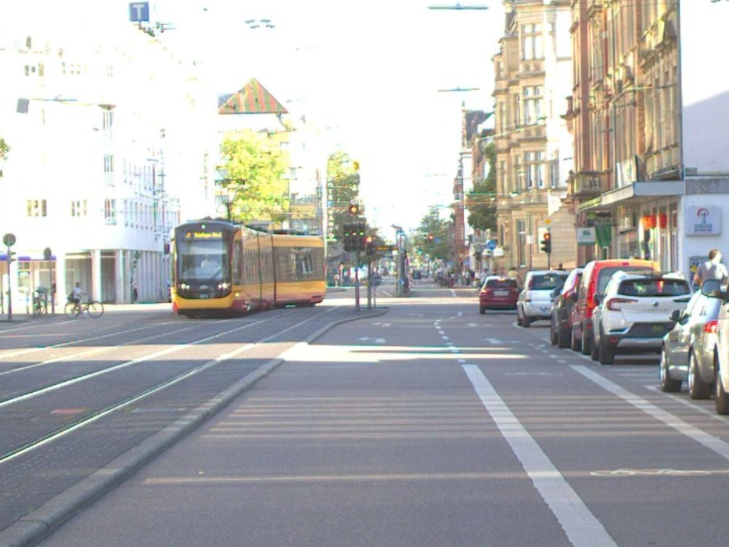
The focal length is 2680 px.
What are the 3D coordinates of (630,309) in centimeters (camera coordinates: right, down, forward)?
(442, 59, 4451)

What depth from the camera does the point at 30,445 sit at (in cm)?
2365

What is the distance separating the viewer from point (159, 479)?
20.1m

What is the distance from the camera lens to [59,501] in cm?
1770

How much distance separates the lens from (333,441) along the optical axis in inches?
959

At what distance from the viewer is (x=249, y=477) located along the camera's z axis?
66.6 feet

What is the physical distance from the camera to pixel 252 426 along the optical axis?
2651 centimetres

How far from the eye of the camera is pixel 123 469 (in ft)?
65.5

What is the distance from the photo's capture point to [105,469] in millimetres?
20045

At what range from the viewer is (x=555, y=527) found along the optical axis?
16306 millimetres

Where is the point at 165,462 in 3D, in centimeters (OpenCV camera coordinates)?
(-156, 148, 2104)

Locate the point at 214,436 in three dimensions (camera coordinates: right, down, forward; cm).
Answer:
(-141, 152, 2527)
